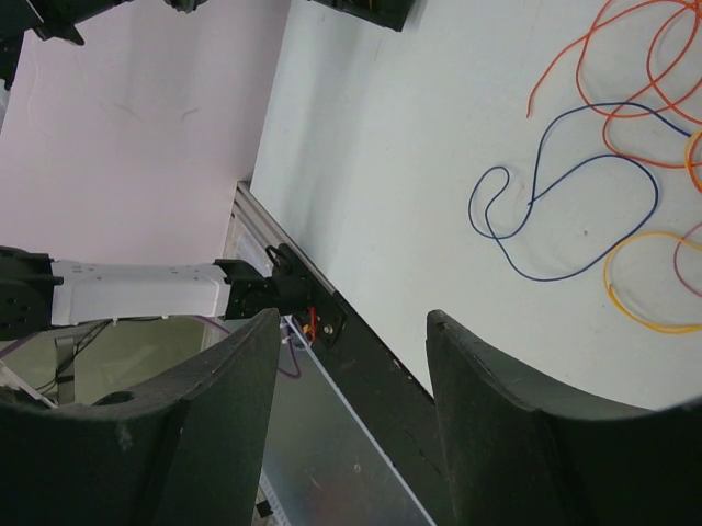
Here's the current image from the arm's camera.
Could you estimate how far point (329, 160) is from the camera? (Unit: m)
About 0.618 metres.
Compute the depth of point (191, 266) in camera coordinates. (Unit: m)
About 0.559 metres.
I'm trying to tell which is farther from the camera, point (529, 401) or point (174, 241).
Point (174, 241).
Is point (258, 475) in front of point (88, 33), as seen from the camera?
Yes.
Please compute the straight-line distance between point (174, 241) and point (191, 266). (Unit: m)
About 0.334 metres.
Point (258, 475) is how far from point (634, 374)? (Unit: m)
About 0.323 metres.
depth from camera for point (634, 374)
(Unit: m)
About 0.329 metres.
